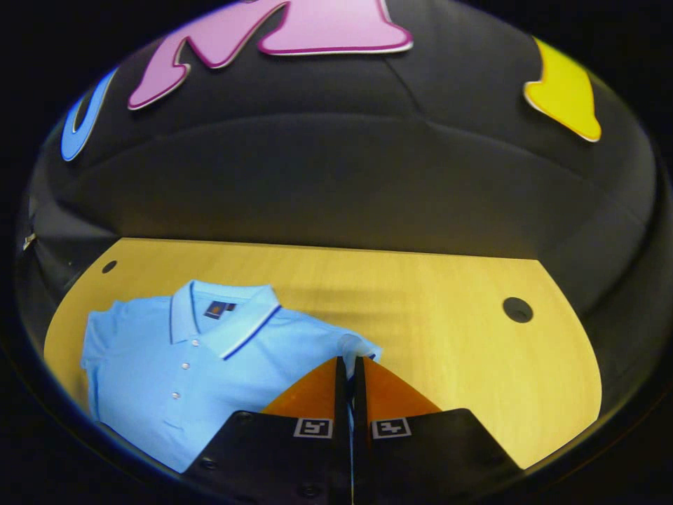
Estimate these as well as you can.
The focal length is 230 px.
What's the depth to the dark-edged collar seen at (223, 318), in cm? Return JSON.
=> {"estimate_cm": 25.1}
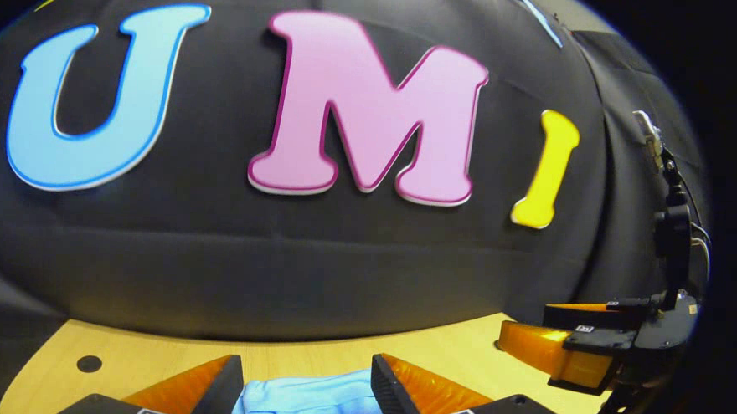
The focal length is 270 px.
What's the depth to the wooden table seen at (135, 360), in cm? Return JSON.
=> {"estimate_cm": 23.9}
